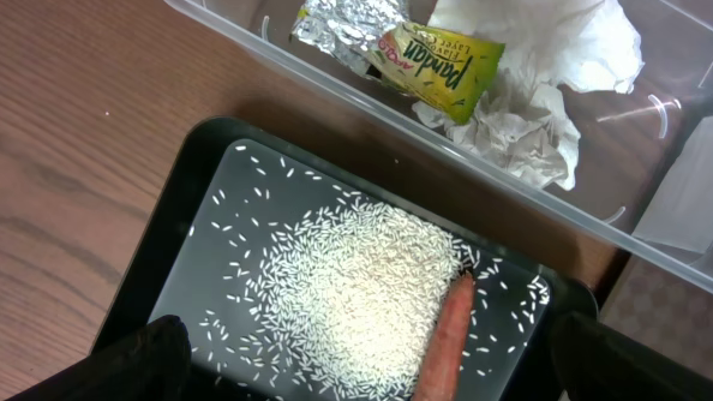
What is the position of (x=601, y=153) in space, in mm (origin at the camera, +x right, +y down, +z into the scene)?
(170, -33, 263)

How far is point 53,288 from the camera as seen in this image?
0.897 feet

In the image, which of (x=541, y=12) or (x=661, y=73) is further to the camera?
(x=661, y=73)

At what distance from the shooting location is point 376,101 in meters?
0.25

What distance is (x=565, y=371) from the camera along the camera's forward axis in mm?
90

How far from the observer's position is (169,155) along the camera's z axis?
0.878 feet

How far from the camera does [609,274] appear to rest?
269 millimetres

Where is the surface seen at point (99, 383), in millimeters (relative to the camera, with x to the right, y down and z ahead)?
(-44, 31, 67)

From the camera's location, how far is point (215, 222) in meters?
0.27

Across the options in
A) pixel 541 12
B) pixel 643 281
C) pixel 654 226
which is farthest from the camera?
pixel 643 281

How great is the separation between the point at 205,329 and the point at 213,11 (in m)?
0.21

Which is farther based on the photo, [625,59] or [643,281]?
[643,281]

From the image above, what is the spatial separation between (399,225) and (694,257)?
0.17 metres

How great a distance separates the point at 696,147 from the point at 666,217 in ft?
0.17

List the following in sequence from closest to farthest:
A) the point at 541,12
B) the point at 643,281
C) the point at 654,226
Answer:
1. the point at 541,12
2. the point at 654,226
3. the point at 643,281

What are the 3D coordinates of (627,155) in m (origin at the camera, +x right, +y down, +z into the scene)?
(0.188, -0.031, 0.263)

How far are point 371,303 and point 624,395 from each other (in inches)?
7.98

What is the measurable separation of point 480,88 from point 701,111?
15.8 centimetres

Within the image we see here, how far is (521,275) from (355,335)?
122mm

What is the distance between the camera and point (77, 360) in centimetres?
27.6

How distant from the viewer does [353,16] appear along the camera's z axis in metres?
0.25

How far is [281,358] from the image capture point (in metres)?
0.27

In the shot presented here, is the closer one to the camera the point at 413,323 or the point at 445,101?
the point at 445,101
